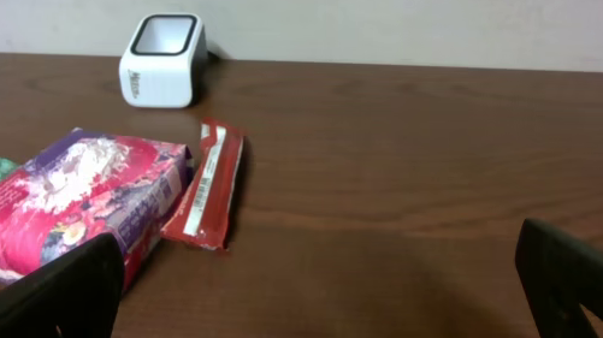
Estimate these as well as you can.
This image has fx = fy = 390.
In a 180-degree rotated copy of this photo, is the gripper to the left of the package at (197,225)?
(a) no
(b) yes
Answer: b
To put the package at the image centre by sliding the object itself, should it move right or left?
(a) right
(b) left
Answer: a
